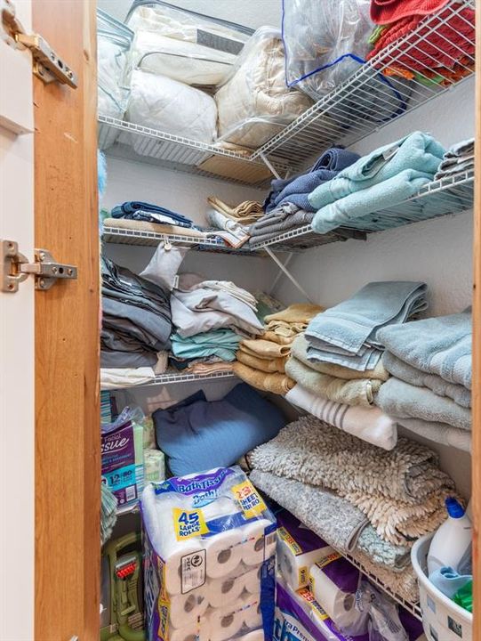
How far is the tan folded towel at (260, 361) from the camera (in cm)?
124.7
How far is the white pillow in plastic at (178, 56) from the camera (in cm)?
120.2
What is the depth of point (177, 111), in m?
1.209
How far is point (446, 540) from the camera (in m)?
0.721
